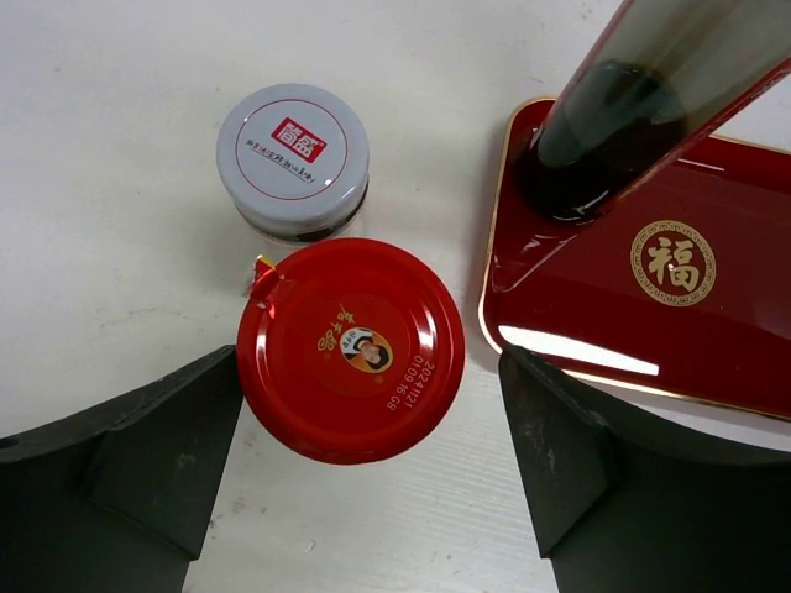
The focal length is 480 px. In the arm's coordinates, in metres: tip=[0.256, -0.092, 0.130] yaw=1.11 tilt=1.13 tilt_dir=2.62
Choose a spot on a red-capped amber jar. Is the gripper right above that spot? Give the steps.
Red-capped amber jar: at (349, 350)
Going straight down, the gripper lands at: (370, 357)
Offset right in the picture ~ -0.008 m
Offset up in the picture ~ 0.000 m
Picture right, in the arm's axes = (cos(yaw), sin(yaw)) = (cos(1.11), sin(1.11)) = (0.445, 0.896)
Picture up, in the arm's axes = (-sin(yaw), cos(yaw)) = (-0.896, 0.445)
Move = offset right * picture right + offset up * picture up = -0.008 * (0.445, 0.896) + 0.000 * (-0.896, 0.445) = (-0.004, -0.007) m
Target = tip + move = (0.256, -0.092) + (-0.004, -0.007) = (0.252, -0.099) m
Distance to move = sqrt((-0.004)**2 + (-0.007)**2) = 0.008 m
Lined up (within 0.02 m)? 0.008 < 0.02, so yes
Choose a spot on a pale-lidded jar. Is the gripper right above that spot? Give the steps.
Pale-lidded jar: at (293, 159)
Going straight down, the gripper lands at: (370, 357)
Offset right in the picture ~ -0.029 m
Offset up in the picture ~ 0.081 m
Picture right, in the arm's axes = (cos(yaw), sin(yaw)) = (cos(1.11), sin(1.11)) = (0.445, 0.896)
Picture up, in the arm's axes = (-sin(yaw), cos(yaw)) = (-0.896, 0.445)
Move = offset right * picture right + offset up * picture up = -0.029 * (0.445, 0.896) + 0.081 * (-0.896, 0.445) = (-0.085, 0.010) m
Target = tip + move = (0.256, -0.092) + (-0.085, 0.010) = (0.171, -0.082) m
Distance to move = sqrt((-0.085)**2 + 0.010**2) = 0.086 m
Lined up (within 0.02 m)? 0.086 >= 0.02, so no
